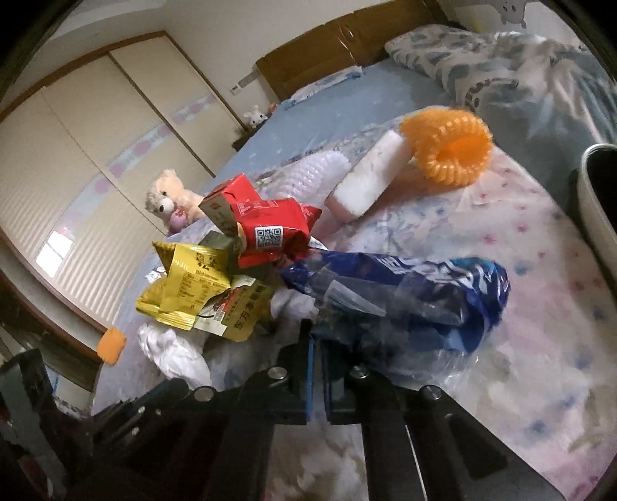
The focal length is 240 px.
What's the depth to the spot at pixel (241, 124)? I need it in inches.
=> 85.6 inches.
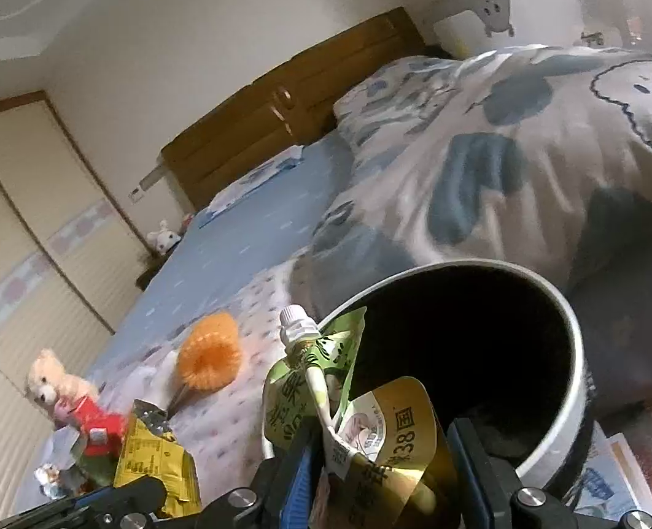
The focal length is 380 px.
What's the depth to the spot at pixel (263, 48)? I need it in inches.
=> 80.4 inches.
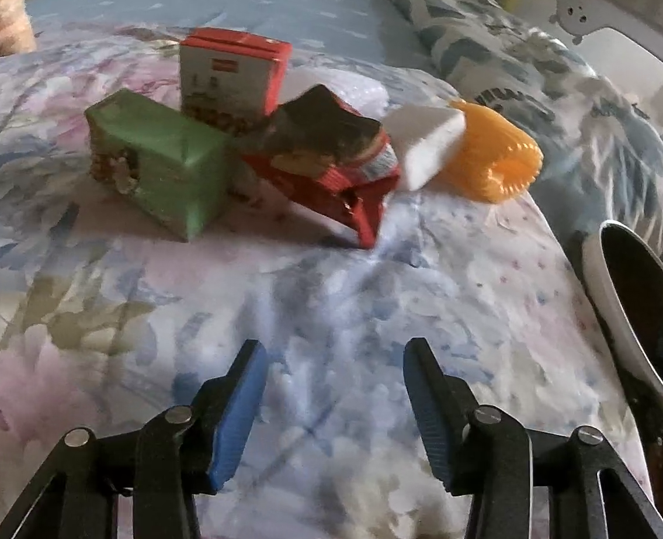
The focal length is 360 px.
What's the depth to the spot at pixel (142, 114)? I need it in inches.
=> 5.8 inches.
